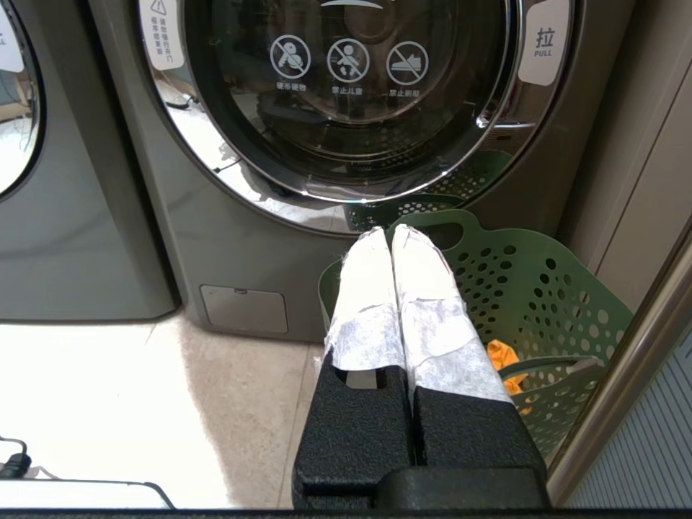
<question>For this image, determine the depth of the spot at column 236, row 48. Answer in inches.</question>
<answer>About 23.6 inches</answer>
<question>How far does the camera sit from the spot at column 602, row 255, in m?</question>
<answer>About 0.738 meters</answer>
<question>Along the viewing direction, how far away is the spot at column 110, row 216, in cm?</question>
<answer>About 82.1 centimeters</answer>
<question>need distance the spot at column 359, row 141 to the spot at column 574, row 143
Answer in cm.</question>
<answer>About 29.8 centimeters</answer>
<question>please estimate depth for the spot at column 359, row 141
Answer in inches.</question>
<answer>About 26.0 inches</answer>
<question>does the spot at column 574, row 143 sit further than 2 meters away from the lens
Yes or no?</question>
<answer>No</answer>
